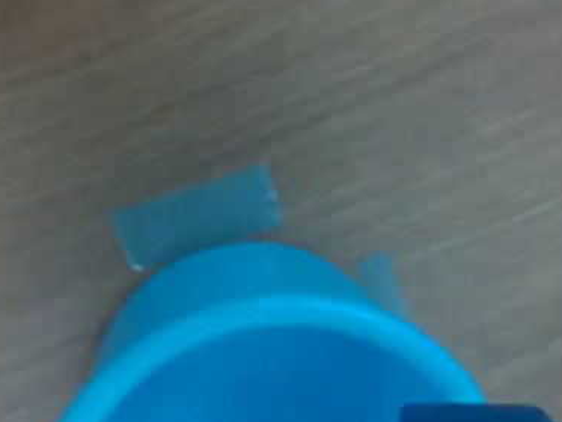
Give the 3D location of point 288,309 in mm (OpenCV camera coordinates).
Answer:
(1, 19, 179)

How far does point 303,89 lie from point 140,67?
0.043 m

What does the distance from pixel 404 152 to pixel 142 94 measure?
73mm

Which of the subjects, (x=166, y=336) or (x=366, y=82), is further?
(x=366, y=82)

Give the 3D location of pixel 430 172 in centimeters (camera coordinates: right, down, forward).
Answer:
(4.2, -1.1, 25.5)

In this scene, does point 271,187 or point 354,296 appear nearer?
point 354,296

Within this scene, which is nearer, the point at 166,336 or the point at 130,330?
the point at 166,336

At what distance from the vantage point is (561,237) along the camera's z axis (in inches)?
10.43

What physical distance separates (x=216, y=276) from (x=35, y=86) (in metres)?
0.070

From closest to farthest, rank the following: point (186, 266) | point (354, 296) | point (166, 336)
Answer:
point (166, 336), point (354, 296), point (186, 266)

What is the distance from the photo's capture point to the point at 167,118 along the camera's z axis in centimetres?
24.2

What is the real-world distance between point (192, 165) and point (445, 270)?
7.8 centimetres

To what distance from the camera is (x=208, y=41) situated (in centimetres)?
23.9

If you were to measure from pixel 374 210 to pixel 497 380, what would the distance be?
0.065 metres

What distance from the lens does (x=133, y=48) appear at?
0.237 m

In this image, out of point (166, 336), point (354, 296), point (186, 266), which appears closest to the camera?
point (166, 336)

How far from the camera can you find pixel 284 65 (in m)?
0.243

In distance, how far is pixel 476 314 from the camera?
26.7 centimetres

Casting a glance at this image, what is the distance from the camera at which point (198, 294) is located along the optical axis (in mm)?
203

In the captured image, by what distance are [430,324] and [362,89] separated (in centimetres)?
7.1

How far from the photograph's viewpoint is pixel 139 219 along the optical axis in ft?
0.812

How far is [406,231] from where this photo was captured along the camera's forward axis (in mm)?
258

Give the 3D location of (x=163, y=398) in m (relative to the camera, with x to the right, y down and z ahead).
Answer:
(-0.032, 0.050, 0.250)
